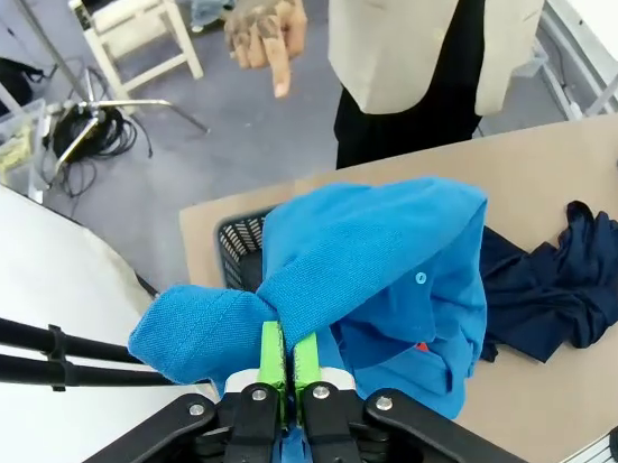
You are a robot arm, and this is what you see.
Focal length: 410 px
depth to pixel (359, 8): 627 millimeters.
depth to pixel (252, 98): 1796 millimeters.
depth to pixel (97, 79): 1880 millimeters.
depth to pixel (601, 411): 520 millimeters.
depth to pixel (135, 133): 1760 millimeters.
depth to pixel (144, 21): 1631 millimeters.
